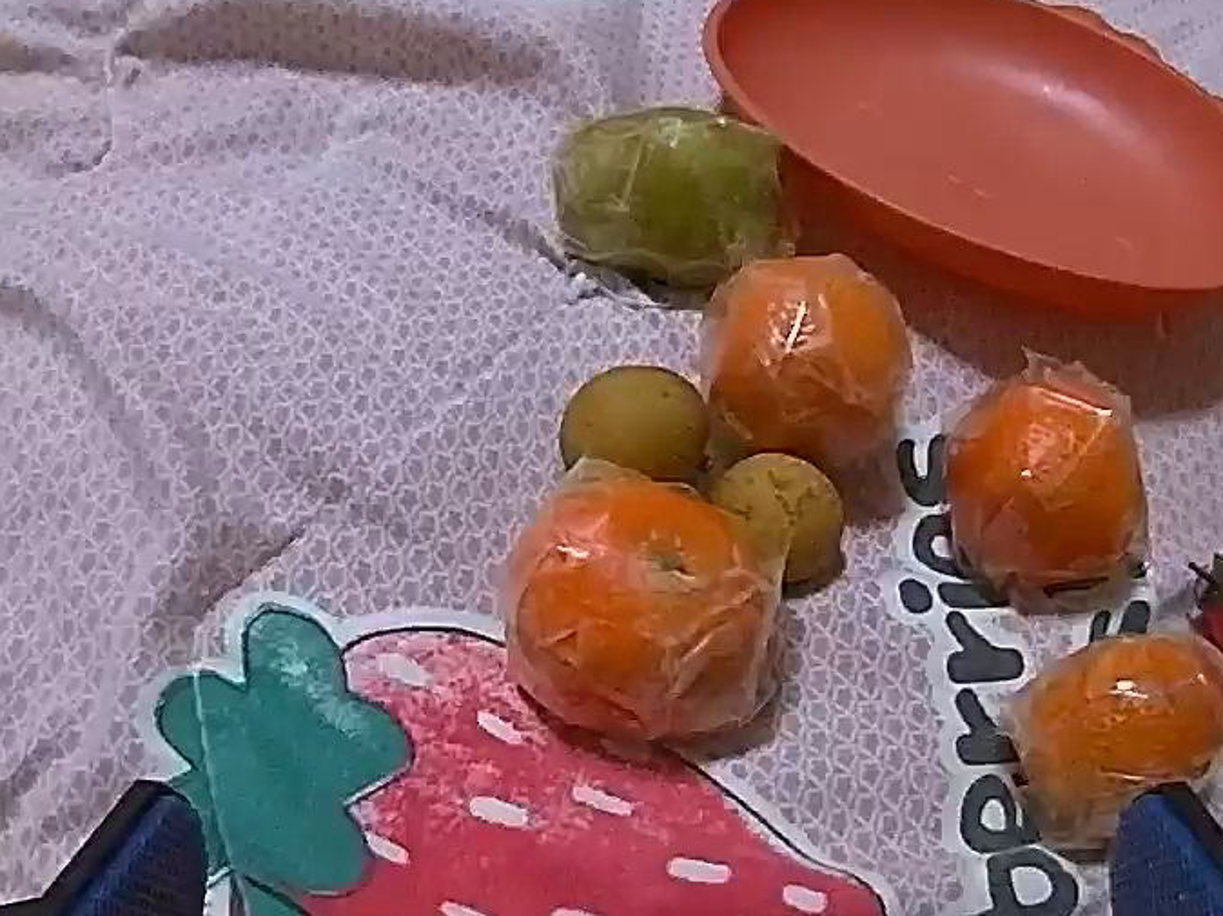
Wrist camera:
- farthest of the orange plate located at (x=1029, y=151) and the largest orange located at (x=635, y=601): orange plate
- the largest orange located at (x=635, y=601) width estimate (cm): 4.2
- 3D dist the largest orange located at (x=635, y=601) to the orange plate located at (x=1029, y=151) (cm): 18.8
